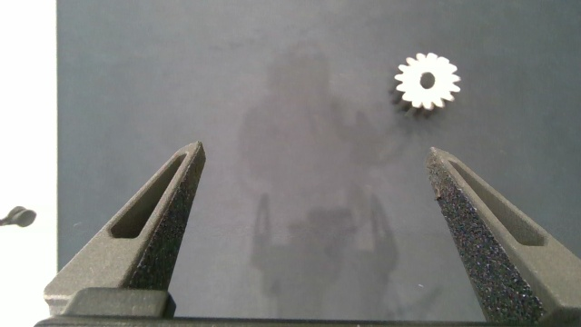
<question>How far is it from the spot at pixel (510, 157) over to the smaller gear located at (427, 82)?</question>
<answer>10.3 cm</answer>
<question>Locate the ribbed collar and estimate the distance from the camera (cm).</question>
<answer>I can't see the ribbed collar here.</answer>
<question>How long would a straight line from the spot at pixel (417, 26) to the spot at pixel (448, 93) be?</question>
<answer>8.7 cm</answer>
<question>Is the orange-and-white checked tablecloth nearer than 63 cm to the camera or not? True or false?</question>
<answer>I can't see the orange-and-white checked tablecloth here.</answer>
